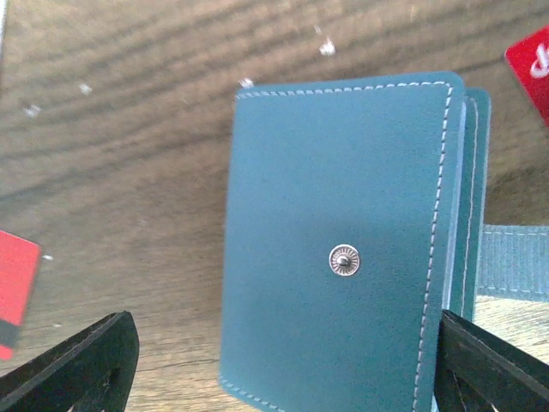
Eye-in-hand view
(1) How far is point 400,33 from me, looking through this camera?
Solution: approx. 11.9 centimeters
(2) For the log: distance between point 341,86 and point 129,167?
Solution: approx. 9.0 centimeters
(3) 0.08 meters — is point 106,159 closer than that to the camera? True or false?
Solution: false
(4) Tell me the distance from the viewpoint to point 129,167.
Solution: approx. 13.6 centimeters
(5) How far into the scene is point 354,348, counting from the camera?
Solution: approx. 9.1 centimeters
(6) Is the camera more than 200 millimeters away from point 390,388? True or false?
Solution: false
